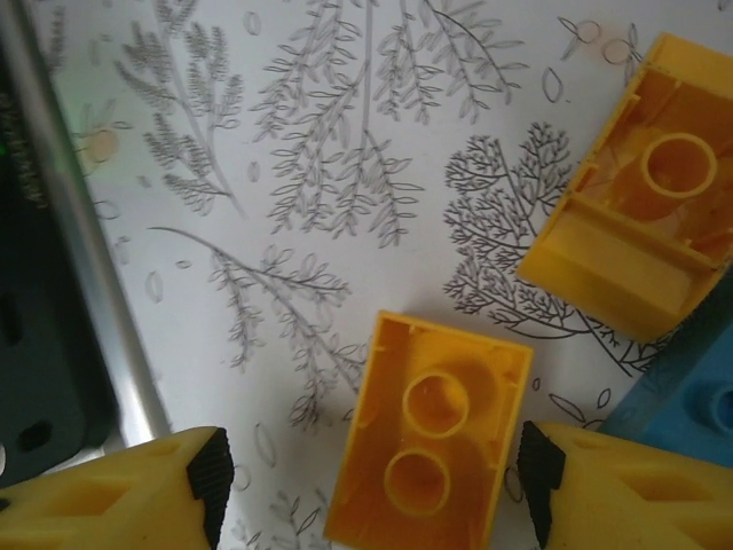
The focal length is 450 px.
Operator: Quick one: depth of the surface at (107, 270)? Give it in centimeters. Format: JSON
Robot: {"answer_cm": 13.5}
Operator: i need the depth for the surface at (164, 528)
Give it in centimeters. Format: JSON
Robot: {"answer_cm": 6.5}
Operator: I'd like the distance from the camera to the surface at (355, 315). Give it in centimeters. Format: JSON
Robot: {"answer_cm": 11.8}
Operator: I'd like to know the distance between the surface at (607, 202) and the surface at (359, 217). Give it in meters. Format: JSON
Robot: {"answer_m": 0.060}
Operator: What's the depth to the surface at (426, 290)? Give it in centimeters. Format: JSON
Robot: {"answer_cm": 11.5}
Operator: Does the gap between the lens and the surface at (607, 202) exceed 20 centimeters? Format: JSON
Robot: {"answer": false}
